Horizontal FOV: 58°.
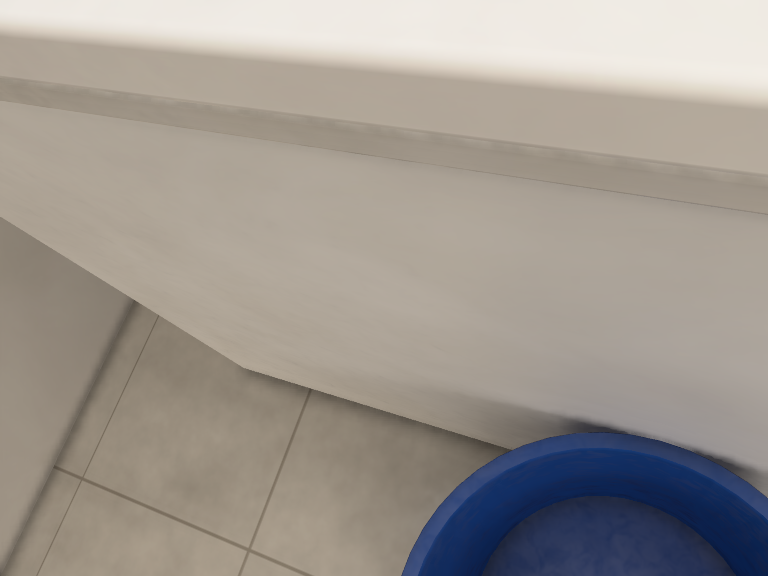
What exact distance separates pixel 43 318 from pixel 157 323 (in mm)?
288

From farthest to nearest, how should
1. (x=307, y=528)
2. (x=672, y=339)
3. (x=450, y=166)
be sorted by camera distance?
(x=307, y=528) > (x=672, y=339) > (x=450, y=166)

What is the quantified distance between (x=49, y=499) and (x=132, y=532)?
26.6 centimetres

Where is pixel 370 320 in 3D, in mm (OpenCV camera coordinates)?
(-16, 39, 829)

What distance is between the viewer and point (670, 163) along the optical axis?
0.704ft

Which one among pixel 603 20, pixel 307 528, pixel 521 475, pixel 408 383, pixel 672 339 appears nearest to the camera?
pixel 603 20

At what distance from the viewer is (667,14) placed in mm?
190

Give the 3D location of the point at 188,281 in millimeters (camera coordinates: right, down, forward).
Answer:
(-277, -9, 976)

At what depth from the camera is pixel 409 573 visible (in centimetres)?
92.0

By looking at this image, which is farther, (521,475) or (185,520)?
(185,520)

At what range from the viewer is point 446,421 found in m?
1.36

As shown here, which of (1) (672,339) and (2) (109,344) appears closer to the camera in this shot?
(1) (672,339)

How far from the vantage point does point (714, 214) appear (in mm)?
369

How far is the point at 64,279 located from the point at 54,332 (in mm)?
130

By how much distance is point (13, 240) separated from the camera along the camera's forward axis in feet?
4.94

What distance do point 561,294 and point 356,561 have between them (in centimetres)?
107.3

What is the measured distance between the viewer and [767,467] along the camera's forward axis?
832mm

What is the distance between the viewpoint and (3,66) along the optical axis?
0.32m

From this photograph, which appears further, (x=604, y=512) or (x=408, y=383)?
(x=604, y=512)

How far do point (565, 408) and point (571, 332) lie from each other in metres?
0.32

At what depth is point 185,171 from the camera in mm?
578

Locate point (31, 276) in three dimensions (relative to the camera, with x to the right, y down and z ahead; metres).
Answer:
(-0.802, -0.026, 1.566)

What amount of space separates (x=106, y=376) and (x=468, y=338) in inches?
52.88
